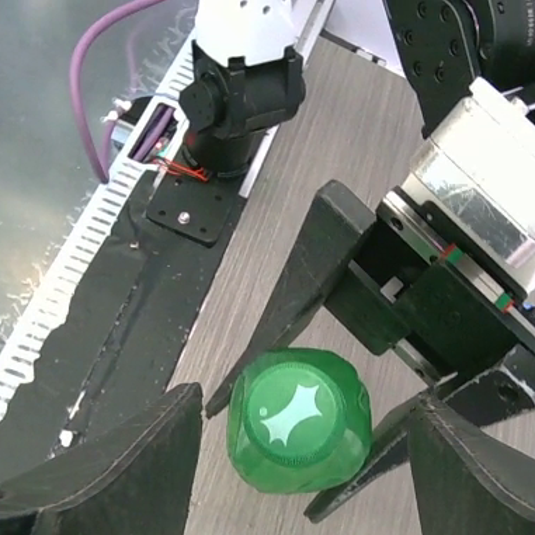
[INFO] the small green cap near (x=292, y=406) L-R distance from jaws: 0.1 inches to the left
